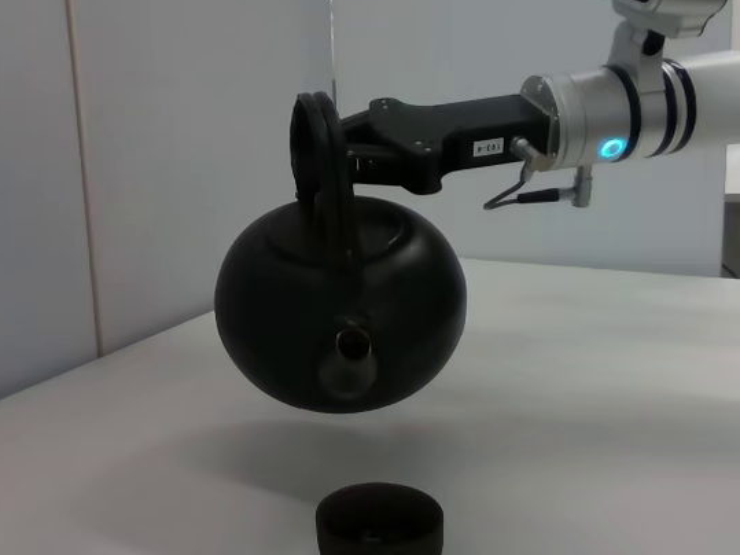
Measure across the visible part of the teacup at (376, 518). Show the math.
Actual span ≈ 5.0 cm
Edge pixels: (316, 518), (442, 518)
Span in the image = 442 - 316 = 126 px
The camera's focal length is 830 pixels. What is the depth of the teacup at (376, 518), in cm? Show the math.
Distance = focal length × actual span / span in the image = 830 × 5.0 / 126 = 32.9 cm
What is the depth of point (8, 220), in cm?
57.7
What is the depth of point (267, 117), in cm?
83.5
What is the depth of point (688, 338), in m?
0.62
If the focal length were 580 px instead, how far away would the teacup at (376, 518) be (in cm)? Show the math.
Distance = focal length × actual span / span in the image = 580 × 5.0 / 126 = 23.0 cm
